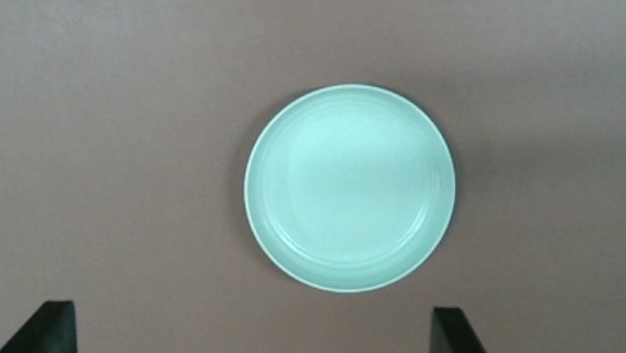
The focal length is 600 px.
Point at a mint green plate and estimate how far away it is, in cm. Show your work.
Position in the image: (351, 181)
Edges: (275, 263), (424, 113)
Size in pixels = sqrt((424 - 275)**2 + (263 - 113)**2) = 211 px
True size ~ 20.1 cm
Depth = focal length * true size / size in pixels = 600 * 20.1 / 211 = 57.2 cm
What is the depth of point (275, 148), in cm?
57.5
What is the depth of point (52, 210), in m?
0.59
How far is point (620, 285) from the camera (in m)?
0.61
